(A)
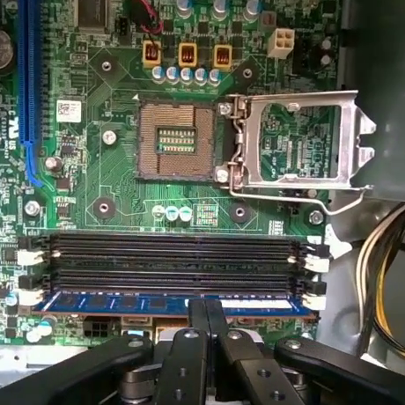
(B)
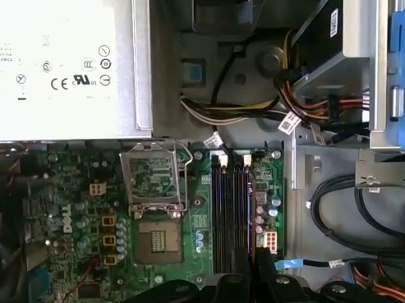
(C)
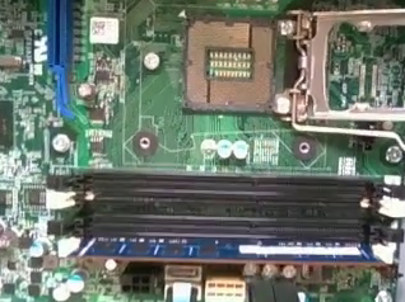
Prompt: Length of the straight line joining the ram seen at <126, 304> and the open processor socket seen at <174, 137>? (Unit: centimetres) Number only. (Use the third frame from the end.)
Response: 9.0

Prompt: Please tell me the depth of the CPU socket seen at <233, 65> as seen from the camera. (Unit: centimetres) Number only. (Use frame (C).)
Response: 23.3

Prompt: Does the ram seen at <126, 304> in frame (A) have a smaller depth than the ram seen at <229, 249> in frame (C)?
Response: Yep

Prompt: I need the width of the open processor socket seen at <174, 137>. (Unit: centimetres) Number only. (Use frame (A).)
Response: 3.9

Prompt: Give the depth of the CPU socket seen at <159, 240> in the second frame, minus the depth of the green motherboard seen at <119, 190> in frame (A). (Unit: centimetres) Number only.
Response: 11.4

